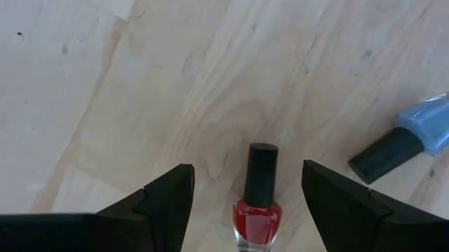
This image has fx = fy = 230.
(1) Going sideways from the right border of the picture to the cap at <400, 145>, would the path cross the nail polish bottle at <257, 212>'s horizontal position?
Solution: No
(2) Which half of a non-mirrored copy of this photo contains the cap at <400, 145>, right or left?
Solution: Right
